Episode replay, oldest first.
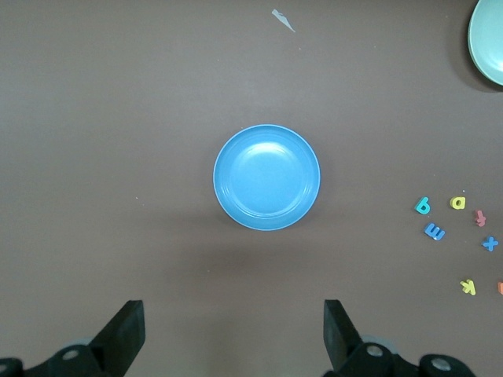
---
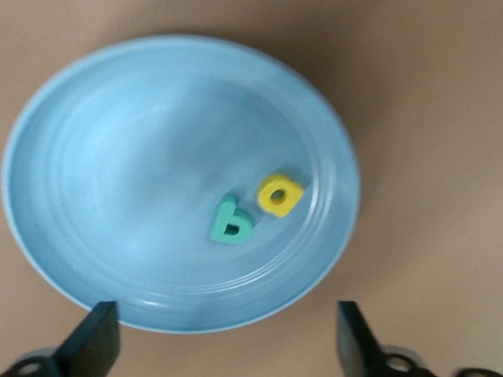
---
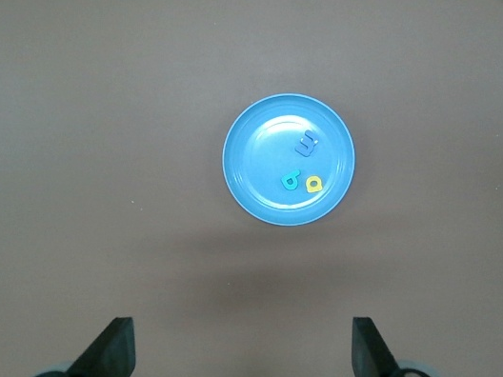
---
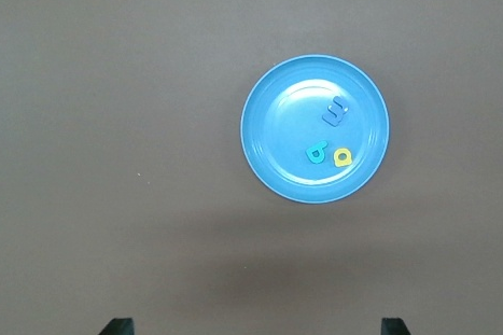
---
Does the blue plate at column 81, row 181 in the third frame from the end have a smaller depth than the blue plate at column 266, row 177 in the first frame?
yes
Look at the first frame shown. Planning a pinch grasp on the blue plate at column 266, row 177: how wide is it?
approximately 19.7 cm
